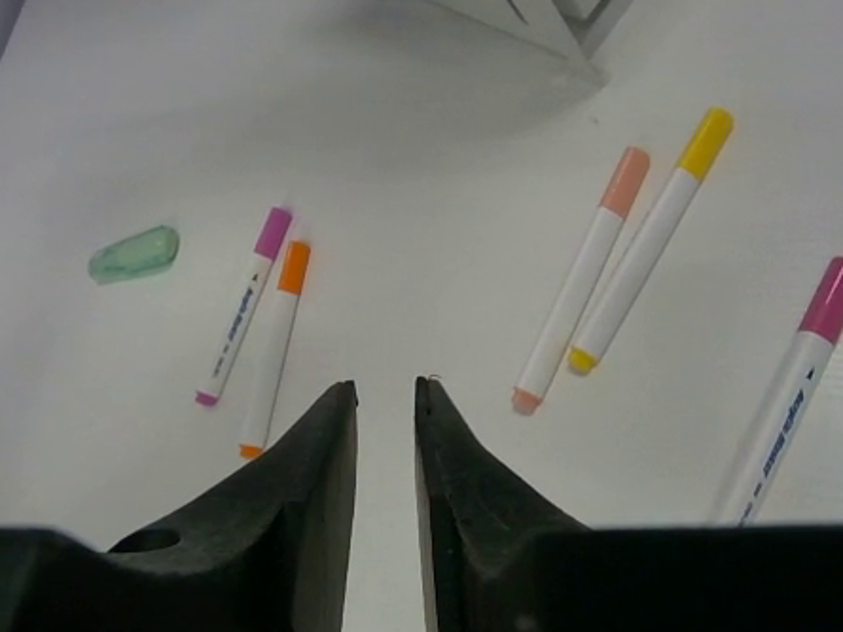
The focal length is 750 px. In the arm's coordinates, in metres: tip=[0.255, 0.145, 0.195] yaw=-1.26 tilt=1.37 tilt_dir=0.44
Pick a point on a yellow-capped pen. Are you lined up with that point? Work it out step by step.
Yellow-capped pen: pixel (662, 220)
Where the gripper would land if lowered vertically: (649, 519)
Error right in the picture ≈ 0.026 m
Error up in the picture ≈ 0.116 m
Picture right, in the arm's axes = (cos(yaw), sin(yaw)) = (cos(-1.26), sin(-1.26)) = (0.306, -0.952)
Picture up, in the arm's axes = (-sin(yaw), cos(yaw)) = (0.952, 0.306)
Move = error right * picture right + error up * picture up = 0.026 * (0.306, -0.952) + 0.116 * (0.952, 0.306) = (0.118, 0.011) m
Goal = tip + move = (0.255, 0.145) + (0.118, 0.011) = (0.373, 0.156) m
Distance to move = sqrt(0.118^2 + 0.011^2) = 0.119 m
Lined up (within 0.02 m)? 0.119 >= 0.02, so no
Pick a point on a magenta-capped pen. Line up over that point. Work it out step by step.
Magenta-capped pen: pixel (279, 220)
Where the gripper would land if lowered vertically: (649, 519)
Error right in the picture ≈ -0.185 m
Error up in the picture ≈ 0.186 m
Picture right, in the arm's axes = (cos(yaw), sin(yaw)) = (cos(-1.26), sin(-1.26)) = (0.306, -0.952)
Picture up, in the arm's axes = (-sin(yaw), cos(yaw)) = (0.952, 0.306)
Move = error right * picture right + error up * picture up = -0.185 * (0.306, -0.952) + 0.186 * (0.952, 0.306) = (0.120, 0.233) m
Goal = tip + move = (0.255, 0.145) + (0.120, 0.233) = (0.375, 0.378) m
Distance to move = sqrt(0.120^2 + 0.233^2) = 0.262 m
Lined up already (within 0.02 m)? 0.262 >= 0.02, so no
